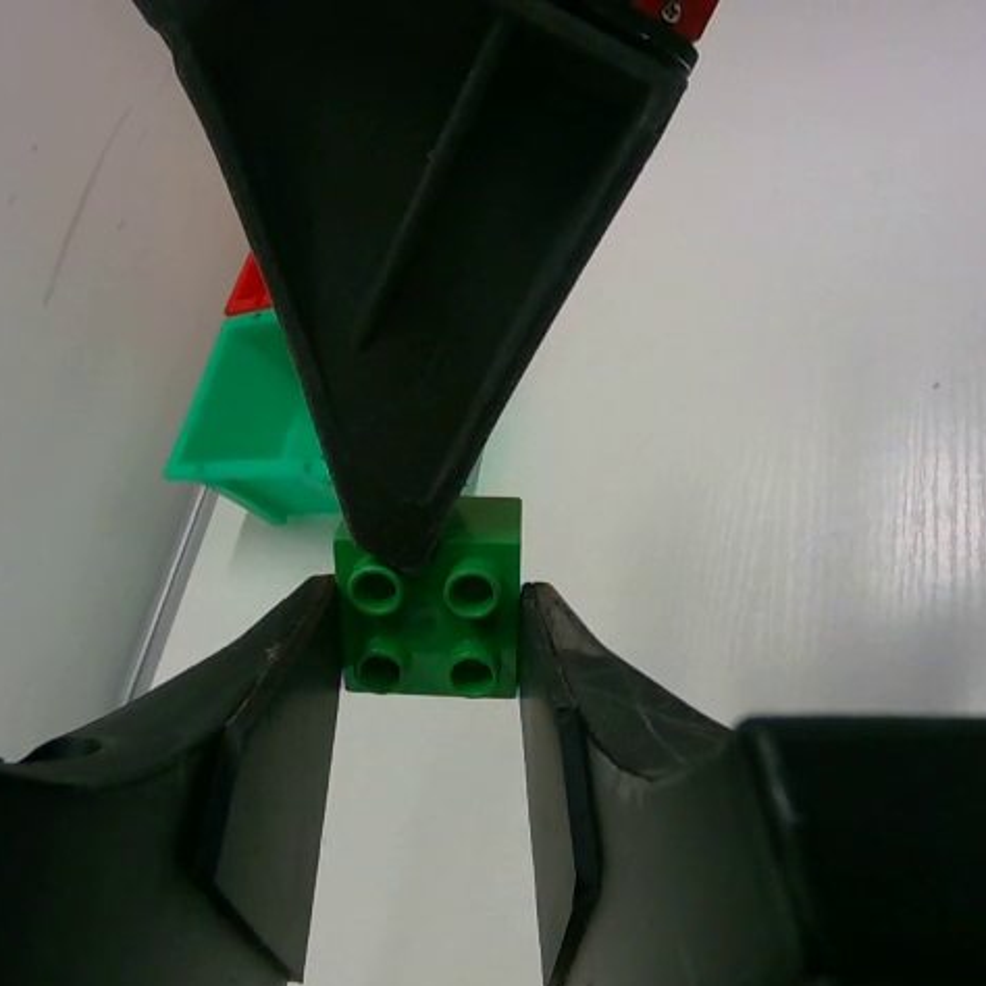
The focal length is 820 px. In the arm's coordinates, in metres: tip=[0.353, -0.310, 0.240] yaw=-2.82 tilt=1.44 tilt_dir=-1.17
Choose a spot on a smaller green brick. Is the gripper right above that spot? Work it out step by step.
Smaller green brick: pixel (433, 633)
Where the gripper would land: (427, 598)
Gap right in the image ~ 0.006 m
Gap up in the image ~ -0.009 m
Image right, in the arm's axes = (cos(yaw), sin(yaw)) = (cos(-2.82), sin(-2.82)) = (-0.949, -0.316)
Image up, in the arm's axes = (-sin(yaw), cos(yaw)) = (0.316, -0.949)
Move = gap right * image right + gap up * image up = 0.006 * (-0.949, -0.316) + (-0.009) * (0.316, -0.949) = (-0.009, 0.007) m
New position = tip + move = (0.353, -0.310) + (-0.009, 0.007) = (0.344, -0.303) m
Distance to move = sqrt((-0.009)**2 + 0.007**2) = 0.011 m
Lined up (within 0.02 m)? 0.011 < 0.02, so yes
